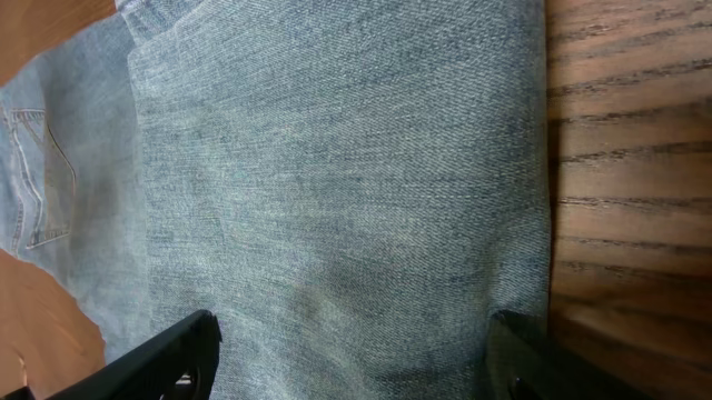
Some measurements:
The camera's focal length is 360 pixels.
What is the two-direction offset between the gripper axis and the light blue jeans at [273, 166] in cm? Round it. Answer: left 3, up 3
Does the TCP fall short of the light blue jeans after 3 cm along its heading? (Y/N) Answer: Y.
